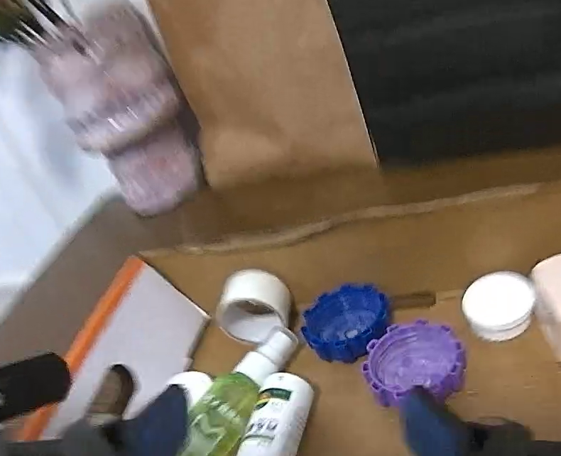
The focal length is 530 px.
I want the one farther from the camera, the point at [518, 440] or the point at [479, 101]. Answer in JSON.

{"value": "point at [479, 101]"}

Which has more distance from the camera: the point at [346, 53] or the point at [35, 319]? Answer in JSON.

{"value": "point at [35, 319]"}

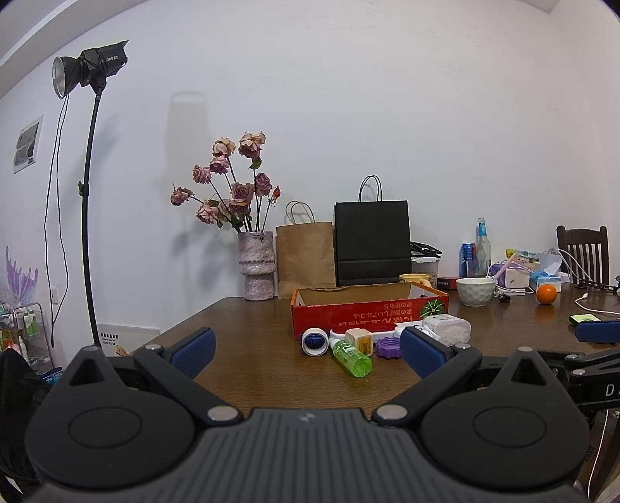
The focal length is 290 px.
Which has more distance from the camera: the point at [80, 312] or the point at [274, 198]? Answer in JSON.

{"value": "point at [80, 312]"}

